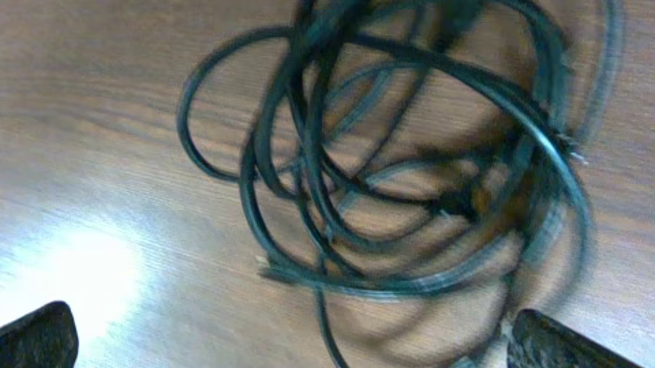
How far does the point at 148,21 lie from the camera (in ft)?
0.928

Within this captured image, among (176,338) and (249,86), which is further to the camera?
(176,338)

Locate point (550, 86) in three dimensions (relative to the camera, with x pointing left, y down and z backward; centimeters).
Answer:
(-10.3, -4.6, -21.1)

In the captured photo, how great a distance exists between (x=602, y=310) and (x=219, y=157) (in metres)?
0.214

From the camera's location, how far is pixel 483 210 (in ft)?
0.737

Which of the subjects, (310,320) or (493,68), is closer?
(493,68)

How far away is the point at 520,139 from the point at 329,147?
0.096 m

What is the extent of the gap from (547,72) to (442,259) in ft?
0.338

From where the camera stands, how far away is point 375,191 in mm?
238

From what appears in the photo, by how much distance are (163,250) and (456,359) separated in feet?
0.611

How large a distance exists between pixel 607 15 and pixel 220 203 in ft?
0.730

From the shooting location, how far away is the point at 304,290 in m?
0.256

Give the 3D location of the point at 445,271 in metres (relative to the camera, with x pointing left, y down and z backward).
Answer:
(-0.060, 0.045, -0.232)

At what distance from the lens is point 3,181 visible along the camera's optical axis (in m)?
0.329

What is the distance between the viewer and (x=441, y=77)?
0.752 ft

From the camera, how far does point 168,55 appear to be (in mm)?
279

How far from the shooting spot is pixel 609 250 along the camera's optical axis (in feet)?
0.691

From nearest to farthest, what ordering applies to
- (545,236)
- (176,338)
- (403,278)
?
(545,236) < (403,278) < (176,338)

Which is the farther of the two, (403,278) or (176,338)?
(176,338)

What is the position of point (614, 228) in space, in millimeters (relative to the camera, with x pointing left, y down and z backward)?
(-130, 20, -210)

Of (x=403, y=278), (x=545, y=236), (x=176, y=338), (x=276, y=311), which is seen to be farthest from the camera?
(x=176, y=338)

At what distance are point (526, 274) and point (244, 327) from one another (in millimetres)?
159

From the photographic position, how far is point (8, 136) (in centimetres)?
32.6
